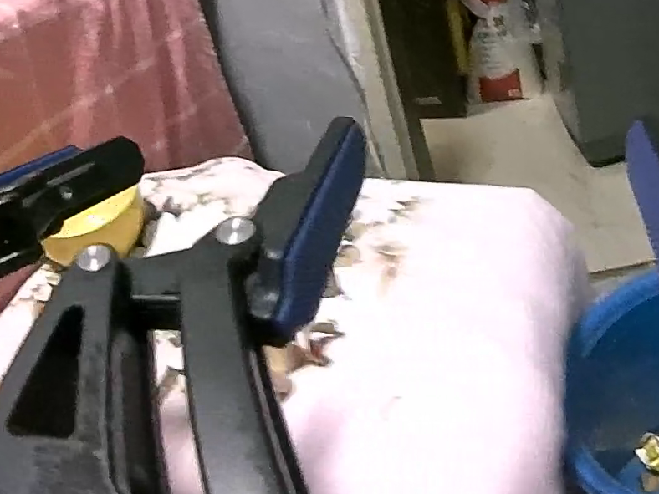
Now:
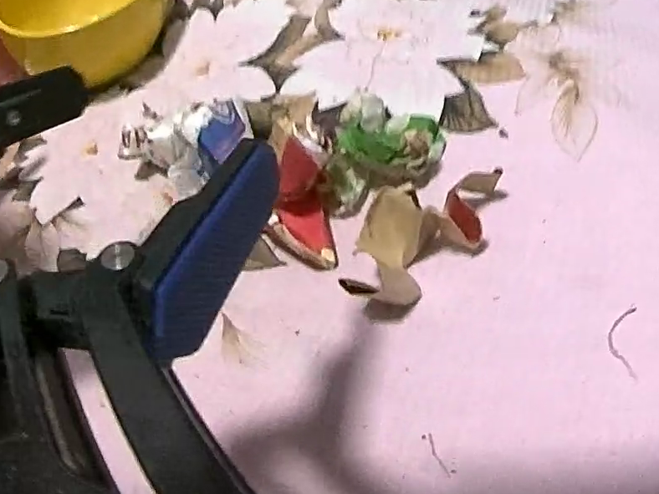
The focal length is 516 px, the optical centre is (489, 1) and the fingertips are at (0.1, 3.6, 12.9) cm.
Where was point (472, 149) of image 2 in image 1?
[328, 307]
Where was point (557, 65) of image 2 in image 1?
[384, 253]
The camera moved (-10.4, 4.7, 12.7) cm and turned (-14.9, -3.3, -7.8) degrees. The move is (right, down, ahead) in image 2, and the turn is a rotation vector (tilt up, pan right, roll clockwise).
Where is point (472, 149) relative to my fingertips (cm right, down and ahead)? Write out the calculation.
In image 1: (328, 307)
Lens distortion: too large to triangulate
Depth by eye: about 21.0 cm
Right of the camera: about -0.7 cm
Down from the camera: about 6.2 cm
Offset = (right, down, depth) - fingertips = (-0.7, 6.2, 21.0) - (0.1, 3.6, 12.9) = (-0.8, 2.6, 8.1) cm
Between the fingers? no
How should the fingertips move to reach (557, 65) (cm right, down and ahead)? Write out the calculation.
In image 1: (384, 253)
Lens distortion: too large to triangulate
Depth by eye: about 24.1 cm
Right of the camera = (x - centre x) * depth / focal length = (557 - 489) * 24.1 / 516 = 3.2 cm
Down from the camera = (y - centre y) * depth / focal length = (65 - 1) * 24.1 / 516 = 3.0 cm
Offset = (right, down, depth) - fingertips = (3.2, 3.0, 24.1) - (0.1, 3.6, 12.9) = (3.1, -0.6, 11.2) cm
Between the fingers? no
